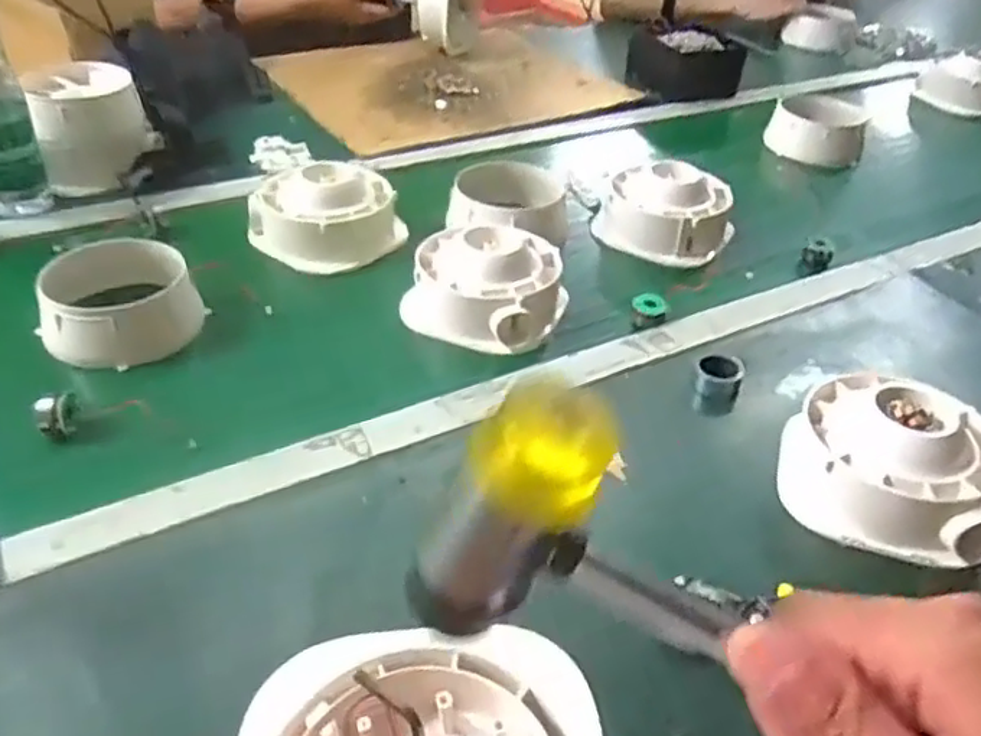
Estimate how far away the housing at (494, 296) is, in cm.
72.0
